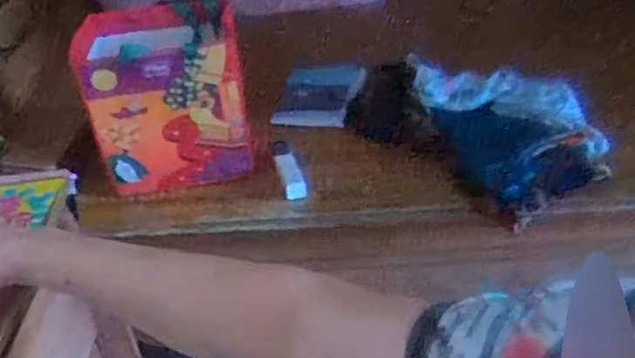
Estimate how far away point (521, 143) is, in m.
1.065
